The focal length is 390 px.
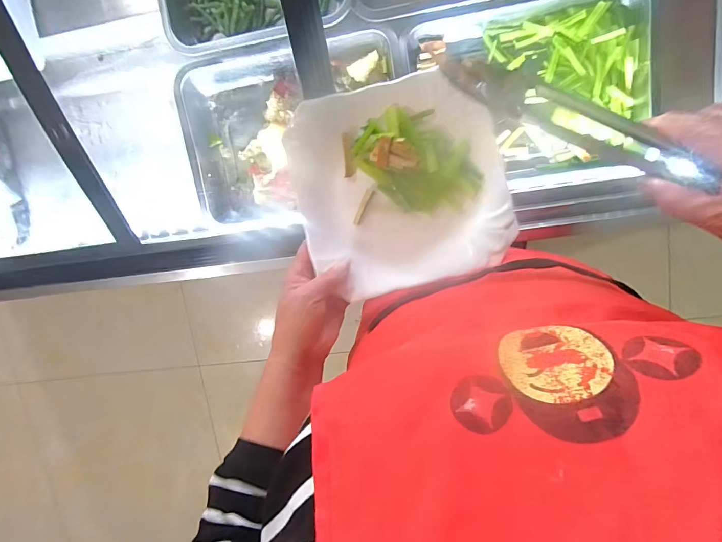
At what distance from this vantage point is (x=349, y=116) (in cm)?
42.3

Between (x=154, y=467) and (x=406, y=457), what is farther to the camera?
(x=154, y=467)

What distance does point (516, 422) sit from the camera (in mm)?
170

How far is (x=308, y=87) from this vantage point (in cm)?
42.4

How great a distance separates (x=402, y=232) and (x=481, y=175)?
10.8cm

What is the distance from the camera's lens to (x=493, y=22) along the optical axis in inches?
22.90

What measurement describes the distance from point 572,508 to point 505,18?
2.126 feet

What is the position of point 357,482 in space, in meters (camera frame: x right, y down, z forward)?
(-0.001, 0.094, 0.173)

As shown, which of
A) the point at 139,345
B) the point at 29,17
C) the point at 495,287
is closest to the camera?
the point at 495,287

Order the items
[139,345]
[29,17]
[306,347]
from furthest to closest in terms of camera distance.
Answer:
[139,345], [29,17], [306,347]

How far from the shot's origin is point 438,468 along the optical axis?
6.48 inches

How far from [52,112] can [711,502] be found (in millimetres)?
656

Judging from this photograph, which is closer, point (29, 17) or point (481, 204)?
point (481, 204)

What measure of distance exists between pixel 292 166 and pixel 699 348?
36.6 centimetres

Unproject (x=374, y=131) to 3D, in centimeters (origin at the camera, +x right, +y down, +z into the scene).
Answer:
(1.5, -15.3, 42.5)

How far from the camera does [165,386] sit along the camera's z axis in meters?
1.79

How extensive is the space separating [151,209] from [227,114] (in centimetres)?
29.2

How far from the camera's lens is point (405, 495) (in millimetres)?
163

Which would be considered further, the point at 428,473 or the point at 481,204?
the point at 481,204

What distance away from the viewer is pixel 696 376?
0.513ft

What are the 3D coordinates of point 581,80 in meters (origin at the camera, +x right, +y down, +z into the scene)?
(0.330, -0.285, 0.580)

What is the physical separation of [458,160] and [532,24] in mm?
317

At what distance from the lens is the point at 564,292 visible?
10.91 inches
